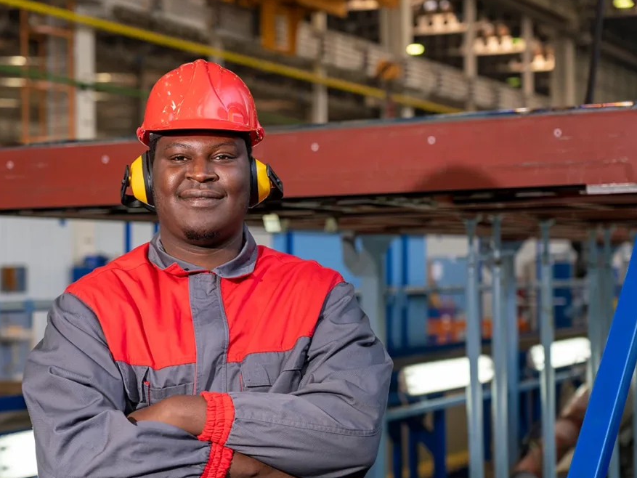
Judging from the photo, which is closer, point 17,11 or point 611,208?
point 611,208

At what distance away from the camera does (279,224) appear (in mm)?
4708

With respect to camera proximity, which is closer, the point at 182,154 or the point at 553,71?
the point at 182,154

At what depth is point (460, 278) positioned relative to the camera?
55.0 ft

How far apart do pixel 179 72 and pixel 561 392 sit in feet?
27.9

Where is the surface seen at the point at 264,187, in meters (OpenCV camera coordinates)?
(-0.12, -0.11, 2.03)

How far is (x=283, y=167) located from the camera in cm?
290

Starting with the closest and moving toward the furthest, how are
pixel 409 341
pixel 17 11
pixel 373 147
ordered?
pixel 373 147 < pixel 409 341 < pixel 17 11

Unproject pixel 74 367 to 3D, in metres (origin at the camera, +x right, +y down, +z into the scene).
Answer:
(-0.46, 0.24, 1.80)

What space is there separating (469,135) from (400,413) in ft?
13.4

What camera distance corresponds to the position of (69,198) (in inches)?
124

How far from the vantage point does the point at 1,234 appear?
11438mm

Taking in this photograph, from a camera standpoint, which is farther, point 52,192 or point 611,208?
point 611,208

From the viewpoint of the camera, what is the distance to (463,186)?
272 cm

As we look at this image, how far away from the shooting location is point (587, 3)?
640 inches

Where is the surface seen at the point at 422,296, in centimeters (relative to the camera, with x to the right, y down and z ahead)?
(105, 58, 964)

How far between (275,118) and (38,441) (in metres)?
12.4

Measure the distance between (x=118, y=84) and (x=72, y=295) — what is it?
50.0ft

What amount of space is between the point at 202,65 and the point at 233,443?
0.80 m

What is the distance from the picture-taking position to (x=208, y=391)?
1813mm

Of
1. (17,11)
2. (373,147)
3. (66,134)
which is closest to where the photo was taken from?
(373,147)

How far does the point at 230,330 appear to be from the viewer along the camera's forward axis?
1.91 m

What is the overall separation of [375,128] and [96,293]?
1.18 meters
